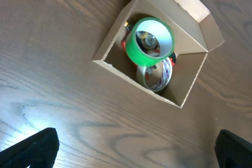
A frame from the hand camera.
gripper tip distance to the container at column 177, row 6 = 41 centimetres
